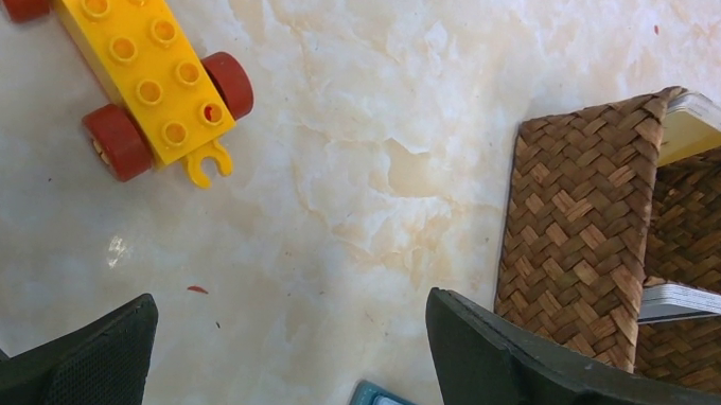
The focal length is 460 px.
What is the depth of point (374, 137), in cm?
23.7
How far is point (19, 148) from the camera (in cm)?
16.6
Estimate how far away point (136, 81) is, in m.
0.158
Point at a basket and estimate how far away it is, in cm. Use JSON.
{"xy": [616, 228], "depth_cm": 21.7}
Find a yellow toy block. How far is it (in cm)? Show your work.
Pixel: (120, 23)
Edge pixels: (111, 98), (192, 48)
Size in the image = √((192 - 111)² + (98 - 48)²) = 95 px
Real size ≈ 3.4 cm
Depth = focal length × real size / size in the image = 460 × 3.4 / 95 = 16.5 cm
